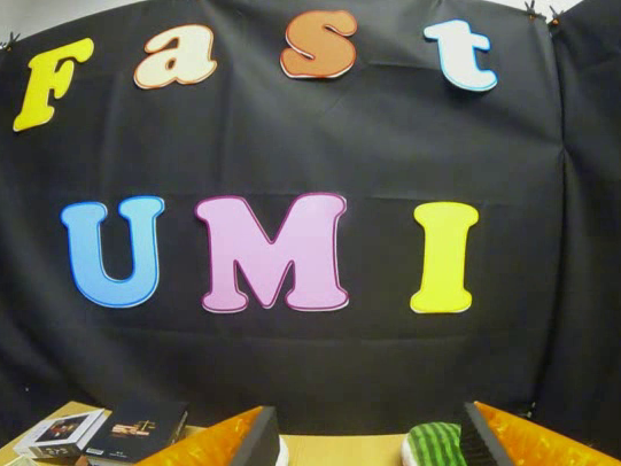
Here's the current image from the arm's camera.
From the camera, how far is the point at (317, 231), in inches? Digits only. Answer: 35.5
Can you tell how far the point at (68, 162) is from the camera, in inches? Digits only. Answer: 35.9
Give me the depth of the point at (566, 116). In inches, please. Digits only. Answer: 35.3
